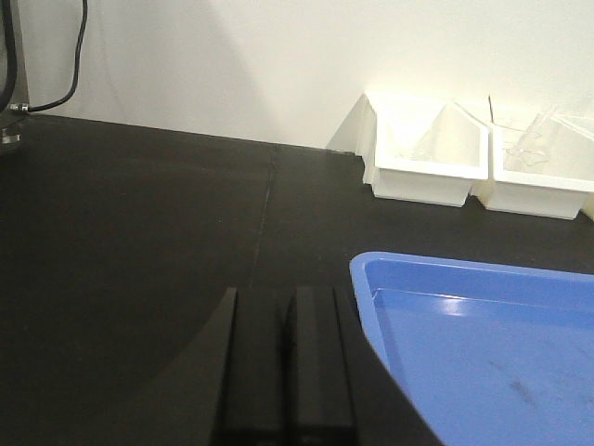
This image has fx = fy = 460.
Q: Estimate the camera's range to pixel (293, 304). I need it in cm. Roughly is fine. Just the number.
A: 10
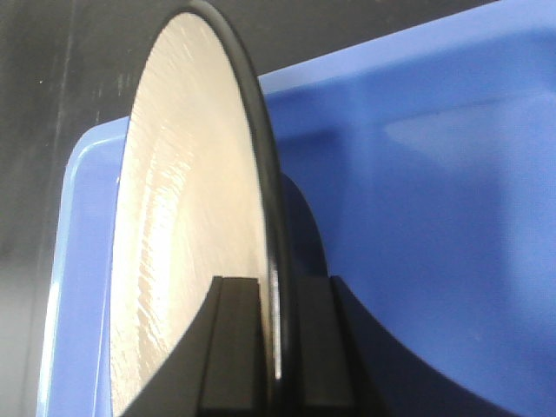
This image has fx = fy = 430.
Q: Estimate the camera's range to pixel (407, 123). I need it in cm. Roughly is fine. Just the number.
A: 20
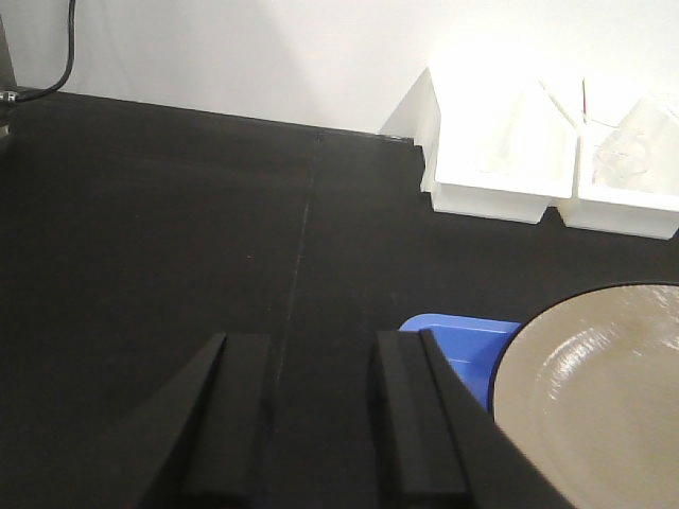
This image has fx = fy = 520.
Q: Estimate the camera's range to the tray at (455, 344). I need it in cm. Roughly is fine. Just the number.
A: 43
